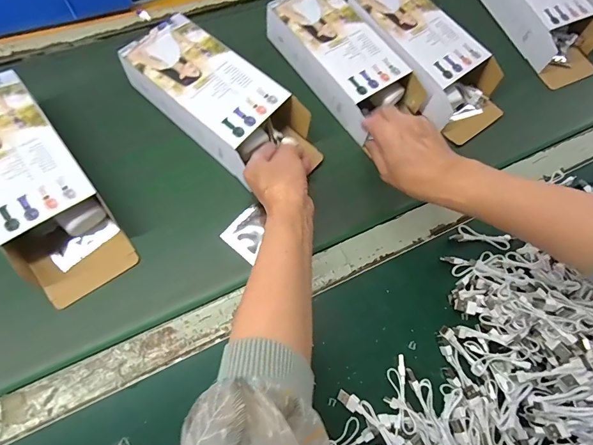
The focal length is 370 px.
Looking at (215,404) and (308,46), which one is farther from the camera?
(308,46)

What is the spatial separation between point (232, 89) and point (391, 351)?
1.151ft

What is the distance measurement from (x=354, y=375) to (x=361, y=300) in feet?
0.267

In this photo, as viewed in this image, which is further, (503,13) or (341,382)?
(503,13)

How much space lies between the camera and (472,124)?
51.1cm

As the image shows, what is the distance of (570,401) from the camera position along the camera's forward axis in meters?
0.340

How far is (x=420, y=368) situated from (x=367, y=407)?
73 mm

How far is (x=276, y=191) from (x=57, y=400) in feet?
0.955

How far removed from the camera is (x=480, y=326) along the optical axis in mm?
387

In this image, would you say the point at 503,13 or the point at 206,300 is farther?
the point at 503,13

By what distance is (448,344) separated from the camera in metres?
0.381

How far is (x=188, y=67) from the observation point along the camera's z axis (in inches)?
18.26

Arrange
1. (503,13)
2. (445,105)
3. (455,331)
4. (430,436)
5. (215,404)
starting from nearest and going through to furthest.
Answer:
(215,404) < (430,436) < (455,331) < (445,105) < (503,13)

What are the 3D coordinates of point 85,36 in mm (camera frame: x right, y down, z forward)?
(-282, -249, 538)

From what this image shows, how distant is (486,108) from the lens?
0.520 m

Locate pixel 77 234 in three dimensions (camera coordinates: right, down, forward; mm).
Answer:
(-235, 14, 418)

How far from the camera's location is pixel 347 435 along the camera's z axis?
0.349 meters

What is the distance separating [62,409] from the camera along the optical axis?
1.179 ft

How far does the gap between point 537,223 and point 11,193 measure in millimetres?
498

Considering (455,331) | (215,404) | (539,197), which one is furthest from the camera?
(455,331)

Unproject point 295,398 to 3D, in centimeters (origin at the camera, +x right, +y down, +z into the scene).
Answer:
(0.0, 11.9, 24.4)

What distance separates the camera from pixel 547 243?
1.020ft

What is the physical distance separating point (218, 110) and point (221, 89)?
0.092 feet
